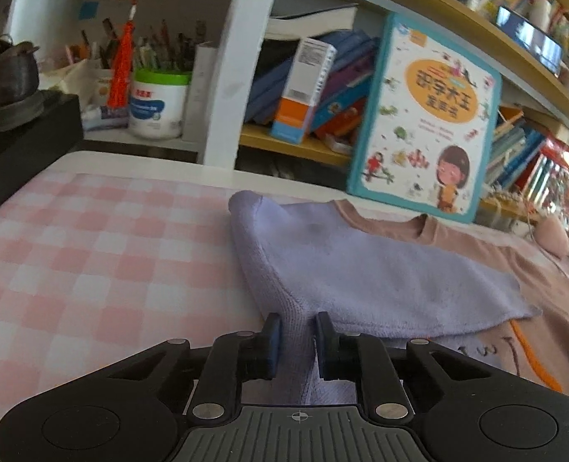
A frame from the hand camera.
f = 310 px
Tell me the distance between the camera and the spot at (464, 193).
About 447 millimeters.
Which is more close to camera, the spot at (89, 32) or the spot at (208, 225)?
The spot at (208, 225).
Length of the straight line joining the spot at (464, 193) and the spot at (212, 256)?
About 416 millimeters.
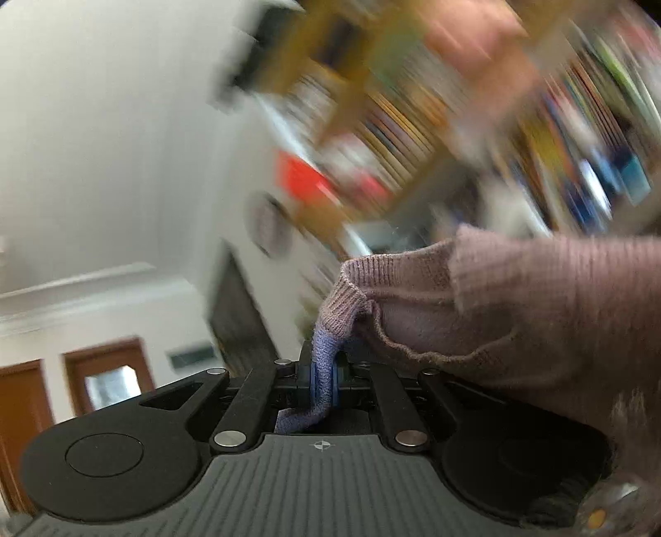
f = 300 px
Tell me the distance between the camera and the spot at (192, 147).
About 1717 millimeters.
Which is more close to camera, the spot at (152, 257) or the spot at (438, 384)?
The spot at (438, 384).
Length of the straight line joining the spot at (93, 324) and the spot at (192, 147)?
About 2041 millimeters.
